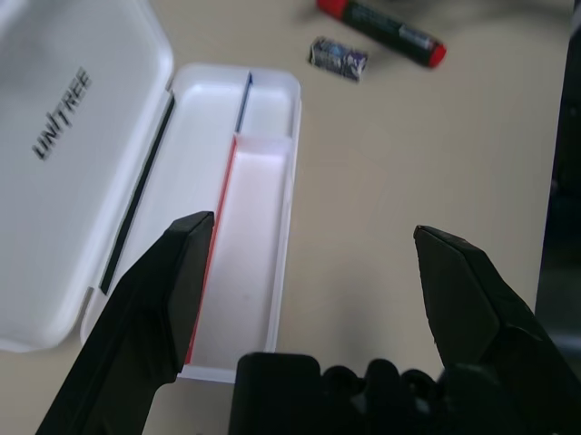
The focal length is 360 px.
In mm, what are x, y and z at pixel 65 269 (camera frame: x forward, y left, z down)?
(164, 102, 23)

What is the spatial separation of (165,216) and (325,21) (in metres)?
0.225

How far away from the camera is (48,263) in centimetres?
15.5

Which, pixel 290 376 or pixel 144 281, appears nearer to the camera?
pixel 290 376

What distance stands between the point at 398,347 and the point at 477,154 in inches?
5.55

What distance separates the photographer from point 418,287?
185 millimetres

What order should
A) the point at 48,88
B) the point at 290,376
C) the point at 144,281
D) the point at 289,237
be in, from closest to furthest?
the point at 290,376
the point at 144,281
the point at 48,88
the point at 289,237

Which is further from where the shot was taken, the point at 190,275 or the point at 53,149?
the point at 53,149

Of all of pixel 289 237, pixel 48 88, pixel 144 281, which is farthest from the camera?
pixel 289 237

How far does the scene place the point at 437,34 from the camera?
300 millimetres

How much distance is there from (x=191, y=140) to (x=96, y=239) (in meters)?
0.086

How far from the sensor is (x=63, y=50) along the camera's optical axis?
164 mm

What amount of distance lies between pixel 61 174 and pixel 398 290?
17.1 cm

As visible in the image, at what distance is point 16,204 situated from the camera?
141 mm

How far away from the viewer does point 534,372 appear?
2.71 inches

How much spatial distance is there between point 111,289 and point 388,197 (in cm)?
16.0

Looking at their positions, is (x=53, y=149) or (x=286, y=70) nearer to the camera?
(x=53, y=149)

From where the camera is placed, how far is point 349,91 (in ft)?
0.866

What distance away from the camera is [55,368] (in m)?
0.162

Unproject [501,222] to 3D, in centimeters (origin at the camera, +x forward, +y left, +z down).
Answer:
(20.8, -12.3, 0.2)

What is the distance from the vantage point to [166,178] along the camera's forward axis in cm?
21.5

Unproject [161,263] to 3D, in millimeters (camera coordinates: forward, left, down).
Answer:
(88, 31, 11)

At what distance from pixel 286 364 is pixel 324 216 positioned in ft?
0.481
